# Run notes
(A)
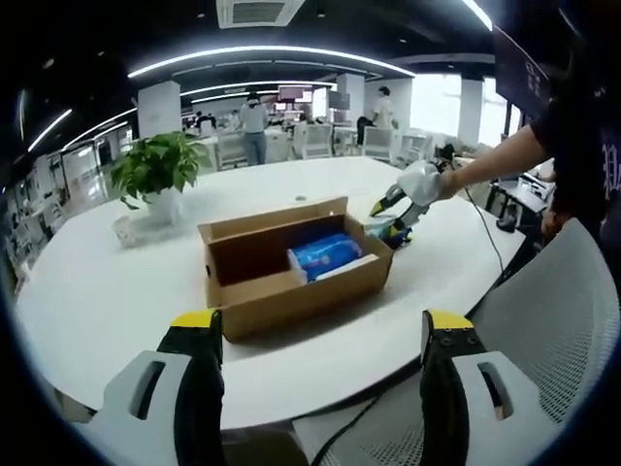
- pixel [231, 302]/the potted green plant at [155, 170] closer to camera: pixel [231, 302]
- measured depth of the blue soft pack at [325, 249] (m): 0.37
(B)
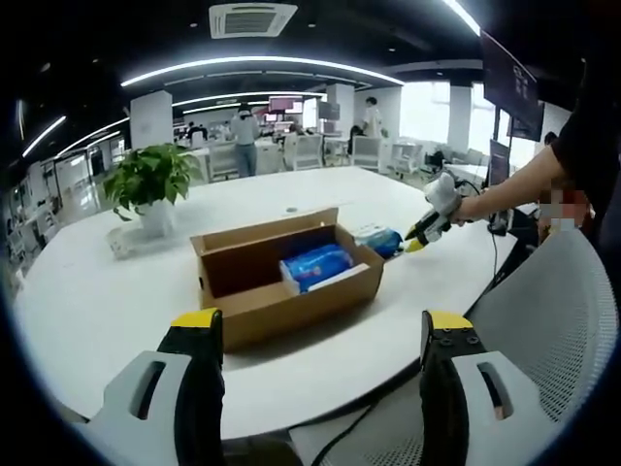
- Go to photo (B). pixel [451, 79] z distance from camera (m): 3.55
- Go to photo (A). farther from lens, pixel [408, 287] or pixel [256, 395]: pixel [408, 287]
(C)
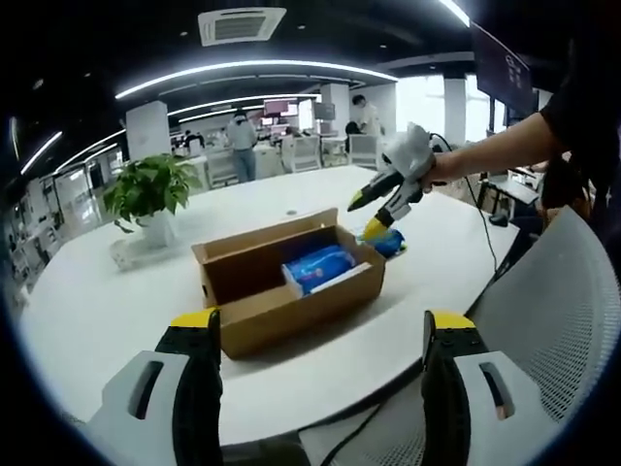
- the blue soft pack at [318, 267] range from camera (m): 0.36
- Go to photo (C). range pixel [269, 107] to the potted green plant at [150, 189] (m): 3.31
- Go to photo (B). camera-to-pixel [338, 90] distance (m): 5.69
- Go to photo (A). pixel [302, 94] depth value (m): 3.10
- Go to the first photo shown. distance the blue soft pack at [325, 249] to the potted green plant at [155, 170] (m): 0.53
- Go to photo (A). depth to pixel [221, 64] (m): 3.57
